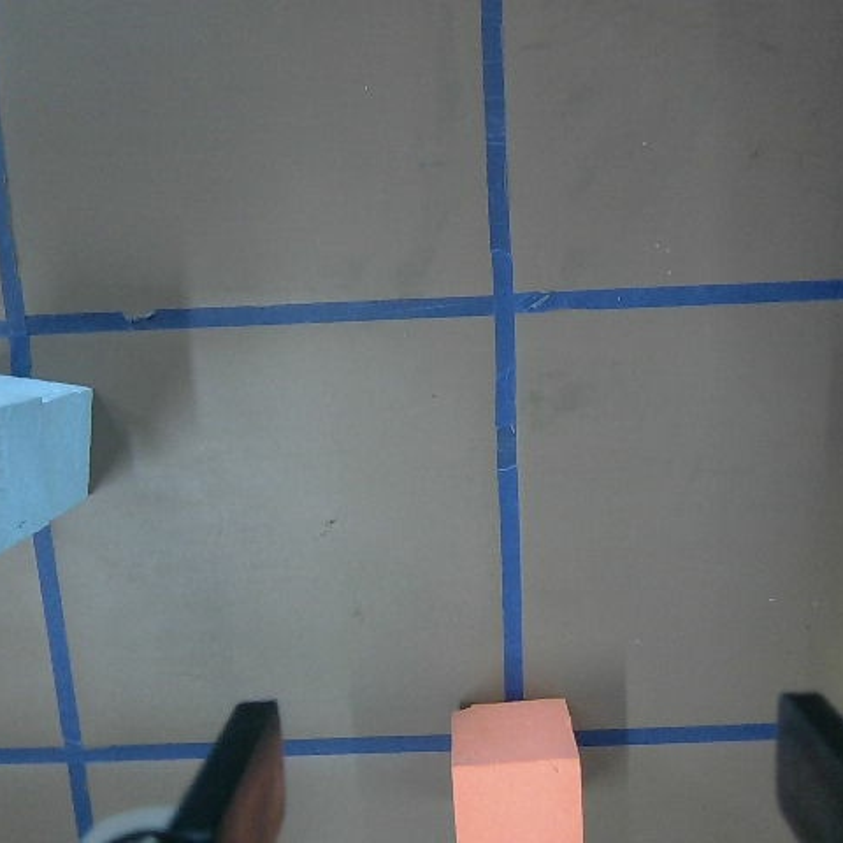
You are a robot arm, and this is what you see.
Which vertical adjustment, up or down in the camera picture, aims the jaws straight at the block at (517, 763)? Answer in a sentence.
Answer: To line up on the block at (517, 763), the camera view shows the gripper should go down.
Forward gap along the gripper's pointing direction between gripper tips and the block at (517, 763)? No need to be exact. Answer in a sentence.
Answer: Along the gripper's pointing direction, the block at (517, 763) lies ahead of the fingertips by 21 centimeters.
